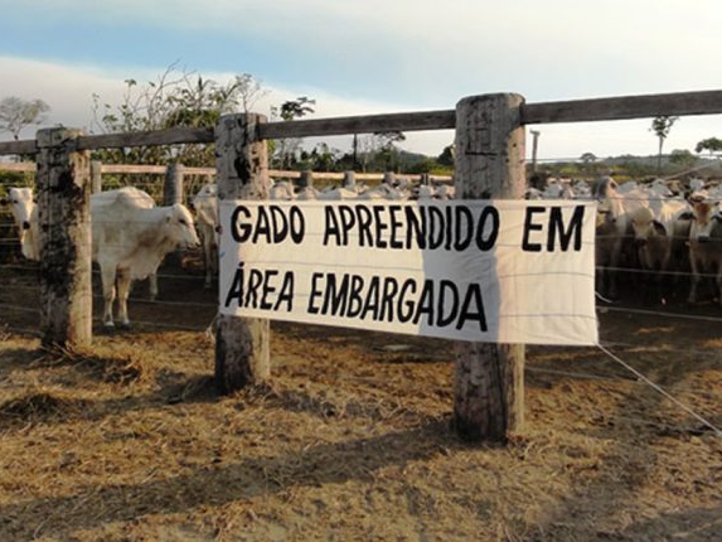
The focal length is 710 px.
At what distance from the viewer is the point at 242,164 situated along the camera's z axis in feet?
18.5

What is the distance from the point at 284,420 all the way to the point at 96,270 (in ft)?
31.2

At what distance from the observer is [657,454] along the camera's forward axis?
4348 mm

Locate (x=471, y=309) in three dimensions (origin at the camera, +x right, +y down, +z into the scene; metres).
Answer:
(0.68, 0.24, 4.32)

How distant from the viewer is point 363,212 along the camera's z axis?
490 cm

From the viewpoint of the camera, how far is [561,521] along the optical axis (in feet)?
11.6

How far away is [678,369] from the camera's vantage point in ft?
22.4

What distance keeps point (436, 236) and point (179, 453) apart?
2.14 metres

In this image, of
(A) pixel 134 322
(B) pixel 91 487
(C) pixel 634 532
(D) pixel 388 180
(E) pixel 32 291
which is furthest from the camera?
(D) pixel 388 180

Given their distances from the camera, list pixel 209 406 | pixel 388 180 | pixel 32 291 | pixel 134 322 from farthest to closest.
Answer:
pixel 388 180 → pixel 32 291 → pixel 134 322 → pixel 209 406

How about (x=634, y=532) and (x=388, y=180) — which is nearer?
(x=634, y=532)

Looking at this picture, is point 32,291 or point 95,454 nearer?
point 95,454

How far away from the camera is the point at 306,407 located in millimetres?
5339

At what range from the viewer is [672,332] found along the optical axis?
8.65 meters

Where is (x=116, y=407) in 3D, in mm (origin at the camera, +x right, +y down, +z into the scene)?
(-1864, 1045, 5520)

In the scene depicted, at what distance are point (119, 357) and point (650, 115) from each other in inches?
193

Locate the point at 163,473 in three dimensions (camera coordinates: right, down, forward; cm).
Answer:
(-117, 120, 429)

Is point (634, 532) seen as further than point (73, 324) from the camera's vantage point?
No

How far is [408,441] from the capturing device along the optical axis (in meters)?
4.62

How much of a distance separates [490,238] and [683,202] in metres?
8.47

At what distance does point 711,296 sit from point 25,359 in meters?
9.40

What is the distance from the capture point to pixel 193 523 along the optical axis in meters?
3.67

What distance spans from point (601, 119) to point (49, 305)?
17.8 ft
